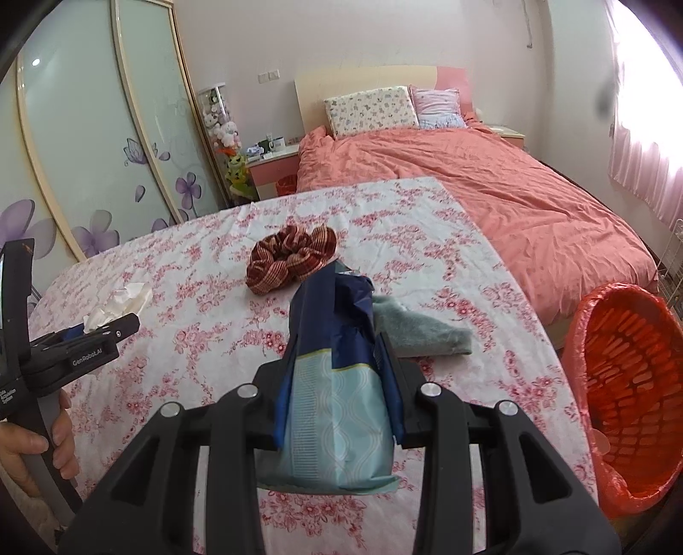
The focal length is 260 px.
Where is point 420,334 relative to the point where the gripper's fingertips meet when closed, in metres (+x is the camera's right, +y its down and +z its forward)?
(0.054, 0.002, 0.043)

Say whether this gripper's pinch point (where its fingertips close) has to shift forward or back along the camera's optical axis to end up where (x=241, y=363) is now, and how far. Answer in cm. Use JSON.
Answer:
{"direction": "forward", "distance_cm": 7.1}

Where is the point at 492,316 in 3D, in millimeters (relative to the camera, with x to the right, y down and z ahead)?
(130, 32, 194)

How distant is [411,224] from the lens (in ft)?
1.017

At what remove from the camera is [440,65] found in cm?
157.1

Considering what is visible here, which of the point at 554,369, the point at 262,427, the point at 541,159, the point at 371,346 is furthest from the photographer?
the point at 541,159

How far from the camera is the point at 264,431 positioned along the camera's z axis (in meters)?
0.063

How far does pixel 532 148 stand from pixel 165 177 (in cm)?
345.9

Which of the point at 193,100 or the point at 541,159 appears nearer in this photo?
the point at 193,100

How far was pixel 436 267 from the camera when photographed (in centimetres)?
24.9

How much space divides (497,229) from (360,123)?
1.433m

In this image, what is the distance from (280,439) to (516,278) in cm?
63.6

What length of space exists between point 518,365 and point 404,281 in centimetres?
13.0

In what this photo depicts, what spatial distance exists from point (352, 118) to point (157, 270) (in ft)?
5.903

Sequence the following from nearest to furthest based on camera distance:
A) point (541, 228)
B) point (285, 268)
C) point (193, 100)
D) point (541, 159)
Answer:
1. point (285, 268)
2. point (541, 228)
3. point (193, 100)
4. point (541, 159)

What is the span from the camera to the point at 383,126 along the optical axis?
1675 mm

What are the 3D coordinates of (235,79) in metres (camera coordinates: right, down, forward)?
(-0.858, -1.650, 1.570)

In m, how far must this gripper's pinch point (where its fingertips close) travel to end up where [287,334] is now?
0.098

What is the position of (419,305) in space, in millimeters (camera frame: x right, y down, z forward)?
(68, 23, 217)

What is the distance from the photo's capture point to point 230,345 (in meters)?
0.216

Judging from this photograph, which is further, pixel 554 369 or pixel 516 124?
pixel 516 124

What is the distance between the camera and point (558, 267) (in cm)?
51.6

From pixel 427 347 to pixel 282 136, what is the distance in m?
2.265

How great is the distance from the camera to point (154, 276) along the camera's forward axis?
0.326 meters

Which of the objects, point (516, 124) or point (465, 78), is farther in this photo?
point (516, 124)

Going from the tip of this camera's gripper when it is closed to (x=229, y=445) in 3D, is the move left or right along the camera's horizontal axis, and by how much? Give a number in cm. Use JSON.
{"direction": "left", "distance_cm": 2.9}

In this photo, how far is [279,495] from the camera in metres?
0.120
